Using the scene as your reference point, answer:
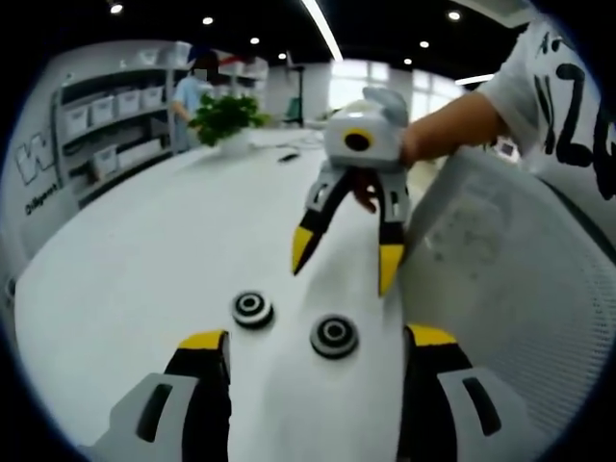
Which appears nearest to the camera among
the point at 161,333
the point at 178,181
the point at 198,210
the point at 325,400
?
the point at 325,400

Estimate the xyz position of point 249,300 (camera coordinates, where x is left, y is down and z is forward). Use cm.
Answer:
(6.3, 6.6, 19.5)

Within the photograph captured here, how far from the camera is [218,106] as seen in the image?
65.3 centimetres

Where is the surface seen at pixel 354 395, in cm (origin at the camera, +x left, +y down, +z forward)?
(-3.6, 13.5, 13.2)

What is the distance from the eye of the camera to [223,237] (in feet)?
1.035

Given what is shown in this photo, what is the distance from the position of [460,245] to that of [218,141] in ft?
2.953

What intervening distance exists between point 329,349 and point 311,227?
120mm

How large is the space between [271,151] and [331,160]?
29.85 inches

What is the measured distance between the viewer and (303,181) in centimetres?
52.4

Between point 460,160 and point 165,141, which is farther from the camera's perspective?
point 165,141

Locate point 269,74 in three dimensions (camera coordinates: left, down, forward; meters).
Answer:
(0.963, -3.694, 3.544)

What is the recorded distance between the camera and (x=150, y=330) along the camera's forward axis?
0.528 feet

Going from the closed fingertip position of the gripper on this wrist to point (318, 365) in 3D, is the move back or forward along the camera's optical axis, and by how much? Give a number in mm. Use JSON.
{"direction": "forward", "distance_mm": 42}

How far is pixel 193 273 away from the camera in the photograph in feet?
0.798

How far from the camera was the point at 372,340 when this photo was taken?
17.7 centimetres

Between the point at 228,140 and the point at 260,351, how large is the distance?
831 millimetres

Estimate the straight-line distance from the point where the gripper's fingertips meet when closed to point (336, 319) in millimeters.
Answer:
70

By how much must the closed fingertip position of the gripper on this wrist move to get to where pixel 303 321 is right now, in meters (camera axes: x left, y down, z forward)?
(0.012, 0.030, 0.081)

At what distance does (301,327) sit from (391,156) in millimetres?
190

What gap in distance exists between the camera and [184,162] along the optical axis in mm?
841

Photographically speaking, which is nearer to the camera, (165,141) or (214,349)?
(214,349)

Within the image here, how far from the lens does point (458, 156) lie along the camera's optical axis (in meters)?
0.220

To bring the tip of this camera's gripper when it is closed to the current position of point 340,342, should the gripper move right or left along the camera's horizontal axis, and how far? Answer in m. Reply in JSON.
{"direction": "right", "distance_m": 0.021}

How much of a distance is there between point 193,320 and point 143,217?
14.56 inches

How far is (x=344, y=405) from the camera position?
124mm

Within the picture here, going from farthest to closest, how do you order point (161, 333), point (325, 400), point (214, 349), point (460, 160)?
point (460, 160), point (161, 333), point (325, 400), point (214, 349)
